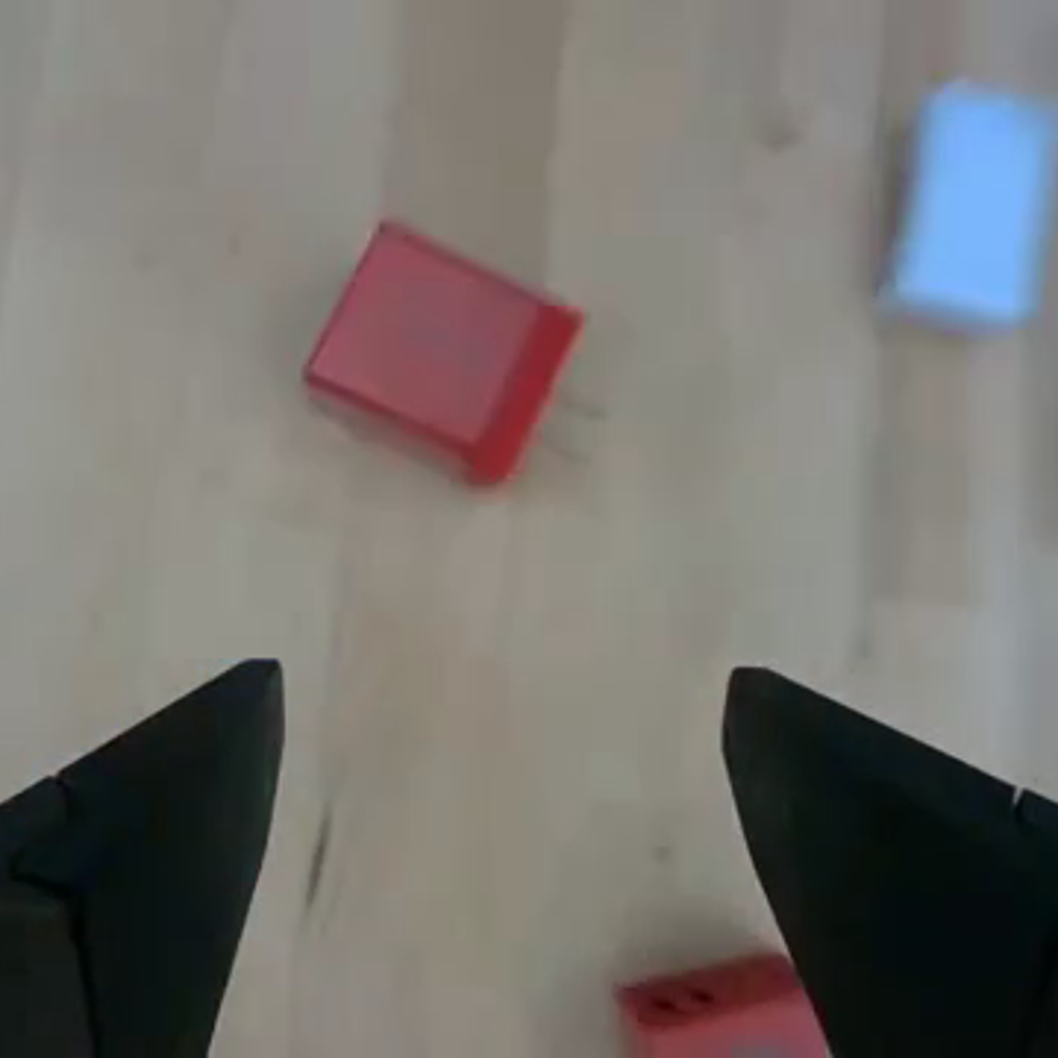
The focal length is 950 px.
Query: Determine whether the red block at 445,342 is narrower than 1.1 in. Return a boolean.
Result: False
